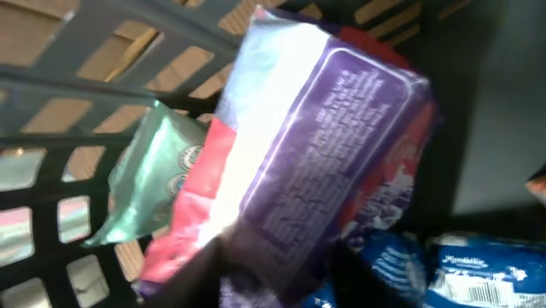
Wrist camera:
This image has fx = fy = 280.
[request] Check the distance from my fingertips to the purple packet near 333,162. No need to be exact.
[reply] Around 4 cm.
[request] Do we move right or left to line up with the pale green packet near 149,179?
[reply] Left.
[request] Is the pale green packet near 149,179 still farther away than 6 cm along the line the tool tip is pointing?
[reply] Nope.
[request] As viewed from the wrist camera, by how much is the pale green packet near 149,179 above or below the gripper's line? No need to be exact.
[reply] 1 cm up.
